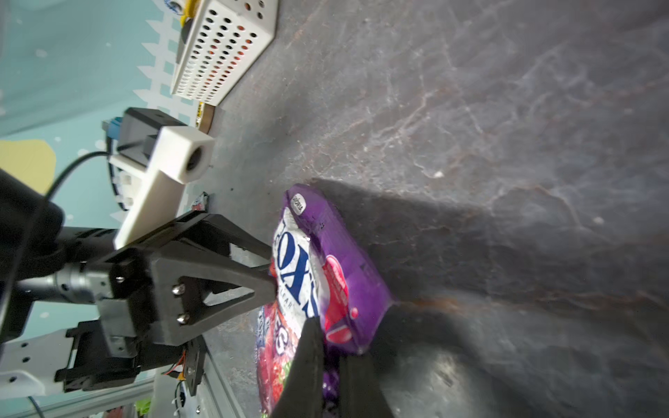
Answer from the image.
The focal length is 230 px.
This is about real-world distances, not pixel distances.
| pixel (516, 370) → pixel (313, 102) length | 0.206 metres |
| pixel (516, 370) z distance from camera | 0.083 metres |
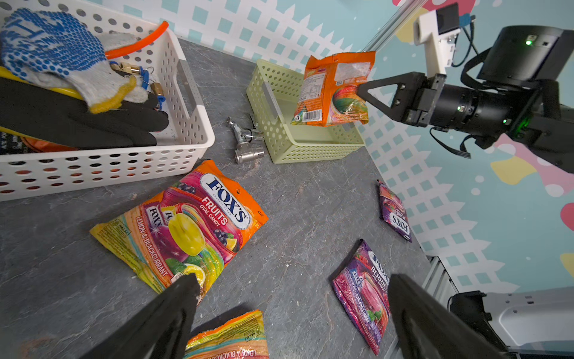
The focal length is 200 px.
| pixel (453, 109) → pixel (484, 100) length | 0.038 metres |
| pixel (263, 75) z distance from camera | 0.411 metres |
